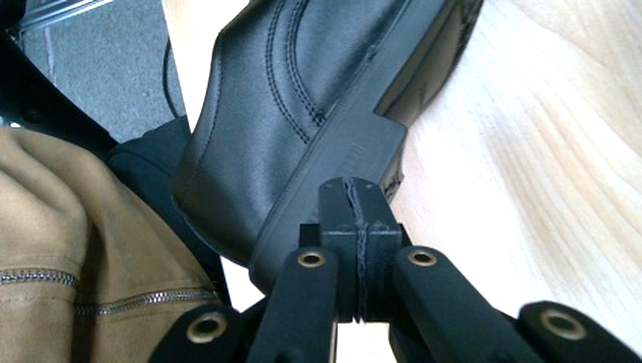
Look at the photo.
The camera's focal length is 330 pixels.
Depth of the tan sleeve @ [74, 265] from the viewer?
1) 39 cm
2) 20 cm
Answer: 2
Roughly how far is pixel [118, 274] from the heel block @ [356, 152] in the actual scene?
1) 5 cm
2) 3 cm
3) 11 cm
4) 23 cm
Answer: 4
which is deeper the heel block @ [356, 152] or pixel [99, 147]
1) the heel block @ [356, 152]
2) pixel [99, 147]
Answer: 2
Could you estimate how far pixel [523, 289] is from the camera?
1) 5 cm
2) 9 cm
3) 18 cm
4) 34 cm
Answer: 3
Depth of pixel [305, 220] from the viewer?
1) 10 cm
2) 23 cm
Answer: 1
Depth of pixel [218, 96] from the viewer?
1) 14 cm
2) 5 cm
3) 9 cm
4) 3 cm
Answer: 1
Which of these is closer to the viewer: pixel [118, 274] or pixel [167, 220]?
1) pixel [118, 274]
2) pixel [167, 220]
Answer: 1
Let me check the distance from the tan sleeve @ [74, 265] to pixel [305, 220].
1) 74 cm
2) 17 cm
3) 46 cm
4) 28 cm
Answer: 2
